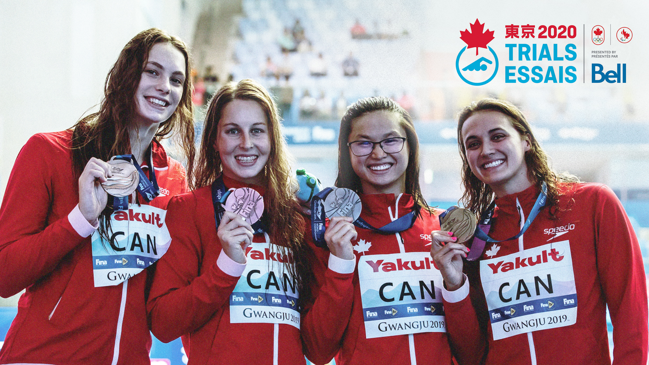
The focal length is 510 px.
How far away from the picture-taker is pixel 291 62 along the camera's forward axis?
27.2 feet

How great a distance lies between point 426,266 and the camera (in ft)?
6.68

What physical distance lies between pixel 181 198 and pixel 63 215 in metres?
0.43

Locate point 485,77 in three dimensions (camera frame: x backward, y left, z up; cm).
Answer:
(-286, -91, 59)

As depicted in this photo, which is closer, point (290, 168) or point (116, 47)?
point (290, 168)

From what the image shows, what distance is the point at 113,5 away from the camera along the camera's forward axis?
4.25m

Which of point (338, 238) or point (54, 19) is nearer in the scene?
point (338, 238)

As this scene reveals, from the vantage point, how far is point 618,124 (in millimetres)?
4652

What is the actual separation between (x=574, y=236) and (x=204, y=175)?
1.52 m

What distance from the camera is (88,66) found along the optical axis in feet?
13.7

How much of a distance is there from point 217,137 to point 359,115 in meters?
0.62

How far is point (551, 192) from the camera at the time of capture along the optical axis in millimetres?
2098

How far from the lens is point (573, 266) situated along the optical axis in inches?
75.8

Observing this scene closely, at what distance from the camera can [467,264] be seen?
7.10 feet

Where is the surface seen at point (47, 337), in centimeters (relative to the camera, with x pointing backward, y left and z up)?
(-175, 96, -54)

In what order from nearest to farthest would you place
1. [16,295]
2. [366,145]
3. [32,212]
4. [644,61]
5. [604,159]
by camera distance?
[32,212] → [366,145] → [644,61] → [16,295] → [604,159]

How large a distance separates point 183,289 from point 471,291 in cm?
115

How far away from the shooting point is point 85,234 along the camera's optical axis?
1739mm

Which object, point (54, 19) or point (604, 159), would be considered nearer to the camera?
point (54, 19)

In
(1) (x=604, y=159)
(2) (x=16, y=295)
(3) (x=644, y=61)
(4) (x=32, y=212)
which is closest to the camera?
(4) (x=32, y=212)

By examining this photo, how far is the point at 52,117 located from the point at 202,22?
4719 mm

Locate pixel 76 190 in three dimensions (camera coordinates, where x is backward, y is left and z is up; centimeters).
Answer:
(-190, 93, -3)

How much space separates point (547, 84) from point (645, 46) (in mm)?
633
